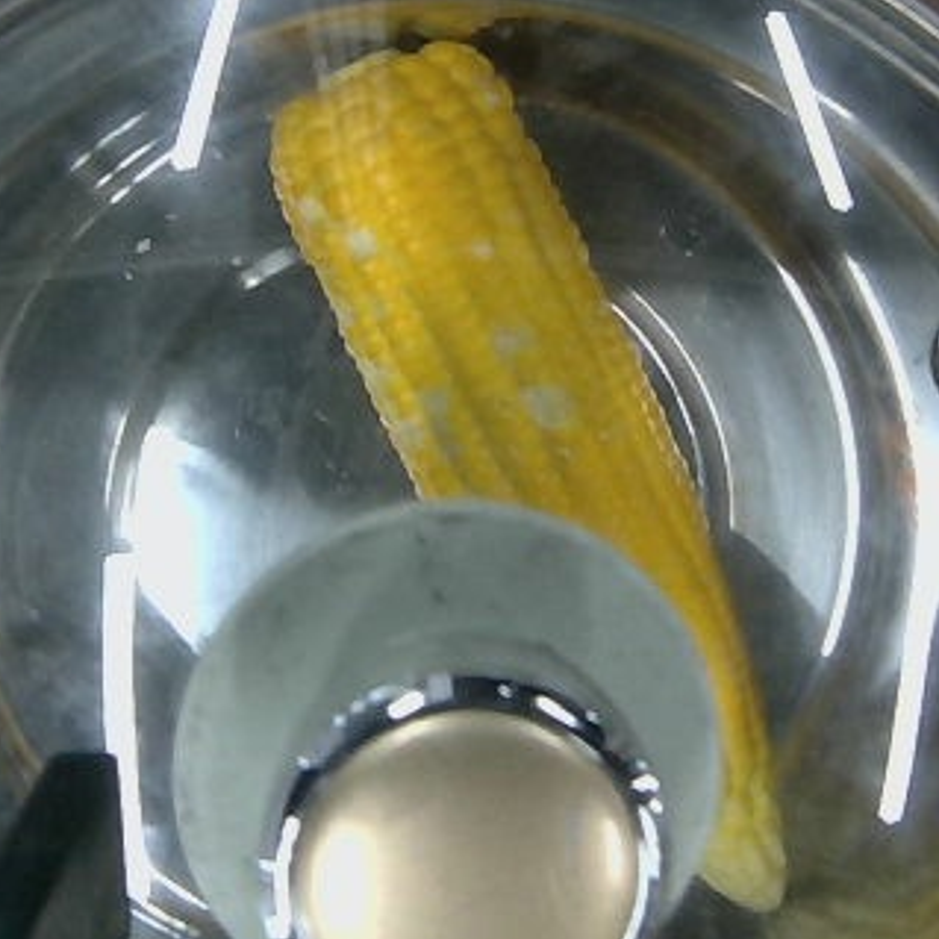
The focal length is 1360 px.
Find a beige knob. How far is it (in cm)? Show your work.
Position in the image: (466, 852)
Endpoints: (289, 847), (640, 847)
Size in the image = 640 - 289 = 351 px
Actual size ≈ 3.7 cm
Distance from the camera = focal length × actual size / size in the image = 1360 × 3.7 / 351 = 14.3 cm
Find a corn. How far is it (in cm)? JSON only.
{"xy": [440, 242], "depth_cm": 23.5}
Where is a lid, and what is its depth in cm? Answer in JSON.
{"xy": [16, 390], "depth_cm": 26.8}
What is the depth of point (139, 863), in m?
0.259
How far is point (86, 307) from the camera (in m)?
0.275
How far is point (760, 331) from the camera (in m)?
0.279
